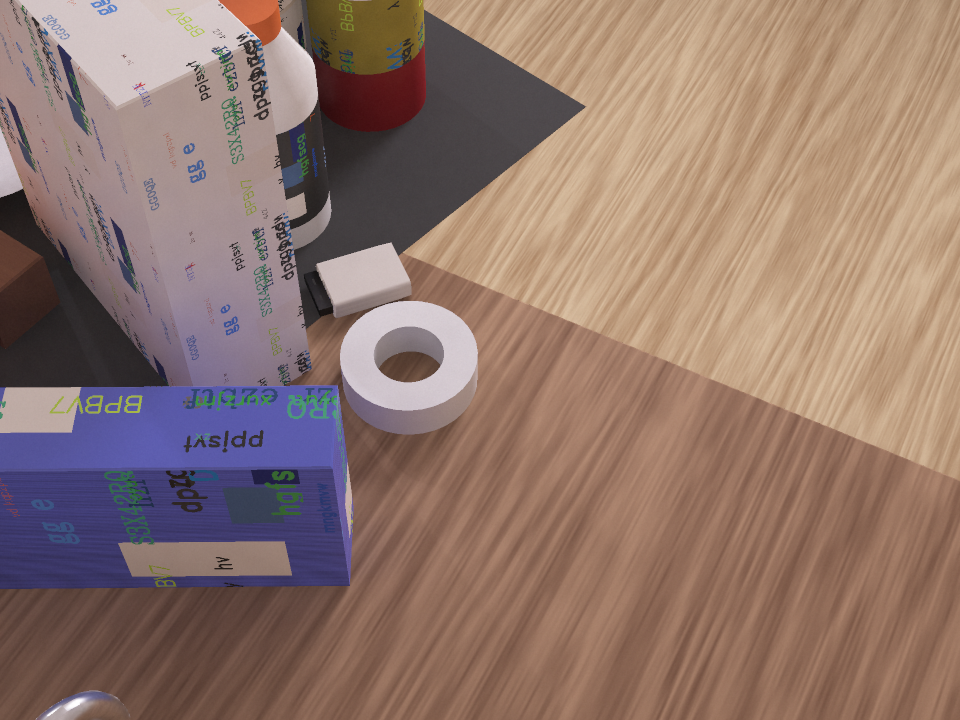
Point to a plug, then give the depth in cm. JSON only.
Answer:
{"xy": [358, 281], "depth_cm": 63.8}

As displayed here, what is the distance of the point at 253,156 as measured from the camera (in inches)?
19.68

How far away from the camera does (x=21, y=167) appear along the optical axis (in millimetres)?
627

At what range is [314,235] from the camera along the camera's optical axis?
0.666 metres

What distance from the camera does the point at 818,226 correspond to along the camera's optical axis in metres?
1.636

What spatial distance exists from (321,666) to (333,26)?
1.045 ft

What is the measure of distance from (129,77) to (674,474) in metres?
0.287

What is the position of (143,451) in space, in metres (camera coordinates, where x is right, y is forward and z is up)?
(-0.122, 0.482, -0.033)

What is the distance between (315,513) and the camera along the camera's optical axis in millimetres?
504

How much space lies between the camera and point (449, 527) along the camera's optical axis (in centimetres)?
57.0

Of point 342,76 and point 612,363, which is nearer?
point 612,363

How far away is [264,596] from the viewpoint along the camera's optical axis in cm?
54.9

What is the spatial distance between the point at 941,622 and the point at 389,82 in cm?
37.6

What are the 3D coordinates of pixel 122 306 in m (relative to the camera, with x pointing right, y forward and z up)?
(-0.162, 0.603, 0.024)

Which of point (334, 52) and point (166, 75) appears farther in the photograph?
point (334, 52)

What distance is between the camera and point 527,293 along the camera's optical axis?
1567 mm

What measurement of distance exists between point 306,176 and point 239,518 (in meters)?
0.195

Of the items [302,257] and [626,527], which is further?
[302,257]
